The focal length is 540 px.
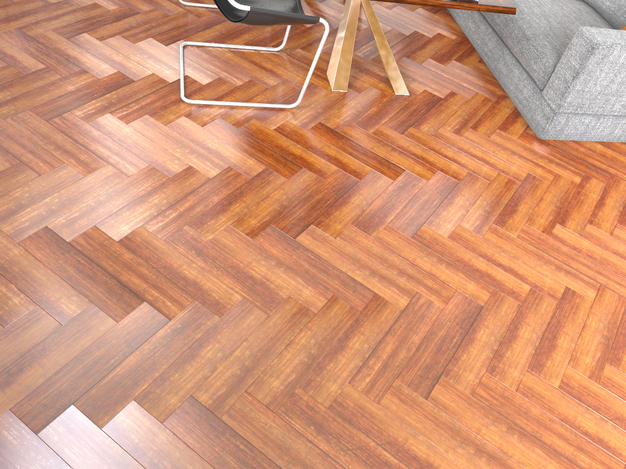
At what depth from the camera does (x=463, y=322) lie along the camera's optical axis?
2.30 meters

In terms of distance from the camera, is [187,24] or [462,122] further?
[187,24]

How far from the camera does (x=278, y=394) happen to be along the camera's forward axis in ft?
6.34

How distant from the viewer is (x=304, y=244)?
2.44 meters

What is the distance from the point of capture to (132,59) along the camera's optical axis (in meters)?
3.20

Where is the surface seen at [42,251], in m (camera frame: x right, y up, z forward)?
(-1.08, -0.02, 2.17)

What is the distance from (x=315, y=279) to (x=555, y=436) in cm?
110

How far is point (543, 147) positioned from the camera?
333 centimetres

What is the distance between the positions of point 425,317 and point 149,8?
9.22 feet

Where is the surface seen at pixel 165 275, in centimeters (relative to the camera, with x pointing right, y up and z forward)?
(-60, -12, 220)

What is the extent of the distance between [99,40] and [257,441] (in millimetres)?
2638

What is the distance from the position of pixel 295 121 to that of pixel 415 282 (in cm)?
122

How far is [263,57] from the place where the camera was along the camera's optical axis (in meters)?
3.47

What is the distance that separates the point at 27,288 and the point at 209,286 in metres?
0.67

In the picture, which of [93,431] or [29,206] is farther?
[29,206]

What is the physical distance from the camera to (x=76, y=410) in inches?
69.9

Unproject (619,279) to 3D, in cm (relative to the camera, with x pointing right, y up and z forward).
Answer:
(150, -16, 265)

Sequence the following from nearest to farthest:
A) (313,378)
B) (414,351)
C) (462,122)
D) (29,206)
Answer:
(313,378) → (414,351) → (29,206) → (462,122)

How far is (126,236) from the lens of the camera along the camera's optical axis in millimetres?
2300

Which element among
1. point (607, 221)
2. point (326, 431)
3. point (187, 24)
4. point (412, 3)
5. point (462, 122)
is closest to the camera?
point (326, 431)

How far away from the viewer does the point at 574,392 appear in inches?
84.9

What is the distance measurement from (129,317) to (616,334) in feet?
6.80

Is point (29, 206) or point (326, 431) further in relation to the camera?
point (29, 206)
